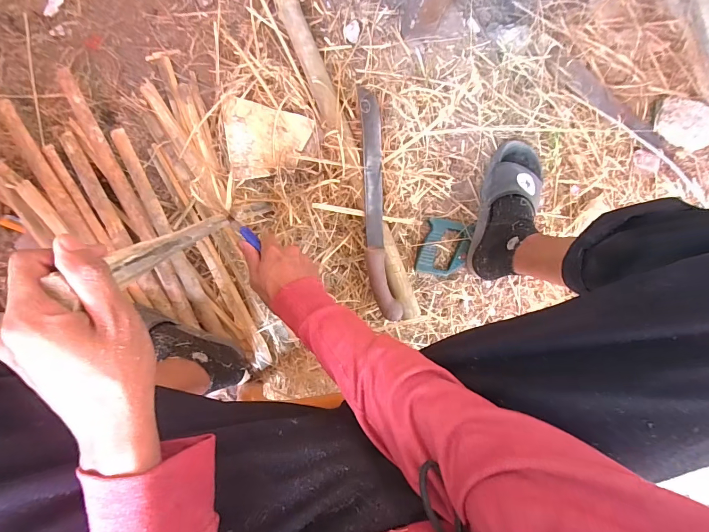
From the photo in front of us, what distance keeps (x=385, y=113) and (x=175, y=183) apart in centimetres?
39.8

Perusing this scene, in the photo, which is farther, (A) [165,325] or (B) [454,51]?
(B) [454,51]

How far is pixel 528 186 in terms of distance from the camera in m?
0.62

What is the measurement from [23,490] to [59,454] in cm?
2.2

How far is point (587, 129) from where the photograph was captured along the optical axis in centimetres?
68.9

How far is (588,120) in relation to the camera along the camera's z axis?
69.1 cm

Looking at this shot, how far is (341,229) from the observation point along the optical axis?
664 mm

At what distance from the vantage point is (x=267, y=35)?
2.248ft

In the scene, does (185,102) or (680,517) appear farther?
(185,102)

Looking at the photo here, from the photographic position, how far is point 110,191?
0.62 meters

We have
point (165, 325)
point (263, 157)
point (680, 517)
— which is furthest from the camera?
point (263, 157)

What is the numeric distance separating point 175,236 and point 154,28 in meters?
0.59

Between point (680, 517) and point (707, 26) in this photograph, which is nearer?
point (680, 517)

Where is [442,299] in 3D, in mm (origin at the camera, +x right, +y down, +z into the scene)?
(164, 62, 681)

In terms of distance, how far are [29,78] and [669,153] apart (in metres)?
1.21

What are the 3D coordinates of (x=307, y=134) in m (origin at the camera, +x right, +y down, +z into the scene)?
(-0.084, -0.232, 0.647)

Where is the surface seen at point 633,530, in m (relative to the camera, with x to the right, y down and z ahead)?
(0.143, 0.135, 0.188)

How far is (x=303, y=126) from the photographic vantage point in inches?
25.42

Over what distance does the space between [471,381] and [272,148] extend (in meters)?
0.51

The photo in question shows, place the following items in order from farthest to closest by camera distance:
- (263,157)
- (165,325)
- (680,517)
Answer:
1. (263,157)
2. (165,325)
3. (680,517)

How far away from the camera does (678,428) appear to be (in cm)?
25.2

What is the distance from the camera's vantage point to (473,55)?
0.71 m

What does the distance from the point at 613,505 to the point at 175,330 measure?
54.6cm
